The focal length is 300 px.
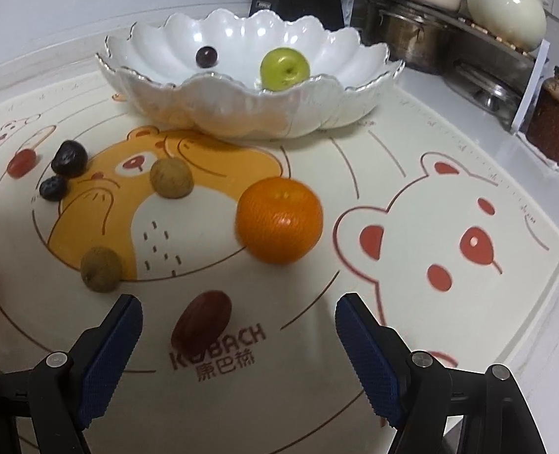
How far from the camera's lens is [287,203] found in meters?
0.147

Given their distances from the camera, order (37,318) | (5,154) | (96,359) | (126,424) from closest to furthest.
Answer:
(96,359)
(126,424)
(37,318)
(5,154)

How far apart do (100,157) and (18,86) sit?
32.3 centimetres

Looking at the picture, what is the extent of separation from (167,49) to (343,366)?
36.3 cm

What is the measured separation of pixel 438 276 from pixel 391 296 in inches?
1.58

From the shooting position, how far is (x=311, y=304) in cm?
15.0

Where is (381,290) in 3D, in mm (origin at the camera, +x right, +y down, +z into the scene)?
(57, 35, 161)

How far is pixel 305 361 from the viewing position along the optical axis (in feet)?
0.427

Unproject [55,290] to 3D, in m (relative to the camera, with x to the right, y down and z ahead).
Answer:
(-0.120, 0.036, 0.130)

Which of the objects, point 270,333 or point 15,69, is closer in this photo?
point 270,333

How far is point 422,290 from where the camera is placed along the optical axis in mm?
163

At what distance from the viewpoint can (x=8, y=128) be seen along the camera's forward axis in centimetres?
22.6

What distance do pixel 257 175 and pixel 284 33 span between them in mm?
249

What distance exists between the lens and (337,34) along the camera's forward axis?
1.037ft

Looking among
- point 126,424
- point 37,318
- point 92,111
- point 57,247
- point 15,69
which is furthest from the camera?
point 15,69

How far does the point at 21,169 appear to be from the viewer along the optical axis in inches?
7.00

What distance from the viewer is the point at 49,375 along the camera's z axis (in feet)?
0.181

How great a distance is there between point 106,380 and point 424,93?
1.600 ft

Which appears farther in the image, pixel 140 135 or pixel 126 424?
pixel 140 135

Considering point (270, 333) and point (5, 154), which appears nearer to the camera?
point (270, 333)

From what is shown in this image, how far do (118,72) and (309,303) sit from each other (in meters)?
0.184

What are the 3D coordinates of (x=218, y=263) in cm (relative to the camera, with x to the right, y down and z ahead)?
(-3.2, 2.0, 15.9)

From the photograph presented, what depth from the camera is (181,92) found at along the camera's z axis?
0.531ft
